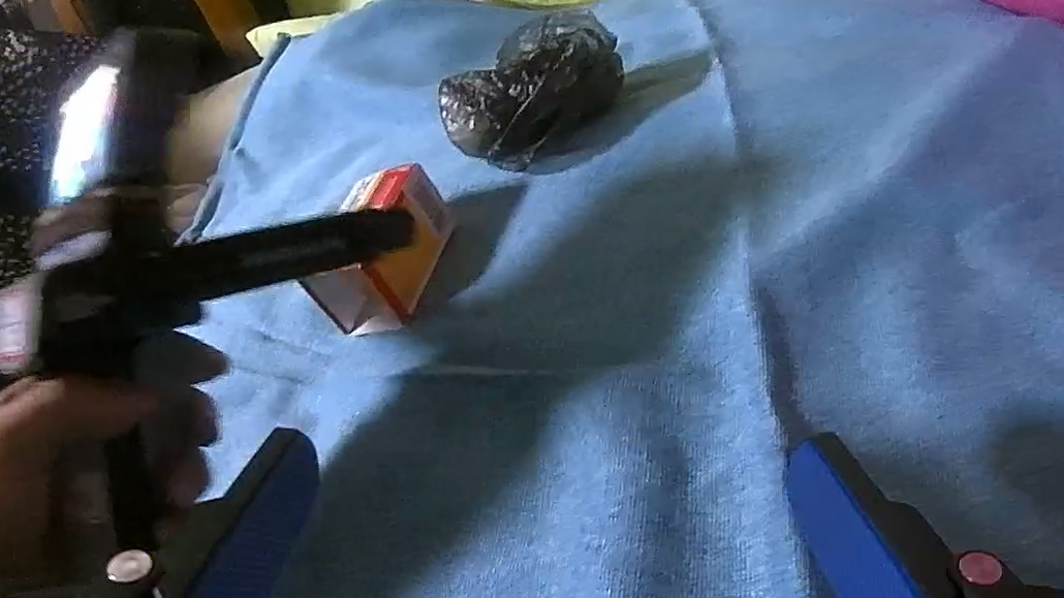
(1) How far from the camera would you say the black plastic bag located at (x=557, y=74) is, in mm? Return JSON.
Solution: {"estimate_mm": 356}
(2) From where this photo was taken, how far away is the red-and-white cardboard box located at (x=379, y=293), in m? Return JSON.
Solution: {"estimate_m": 0.295}
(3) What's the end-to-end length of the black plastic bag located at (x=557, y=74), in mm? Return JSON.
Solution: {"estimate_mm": 115}
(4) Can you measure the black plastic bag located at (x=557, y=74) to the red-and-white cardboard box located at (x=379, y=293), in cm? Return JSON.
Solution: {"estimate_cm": 16.2}
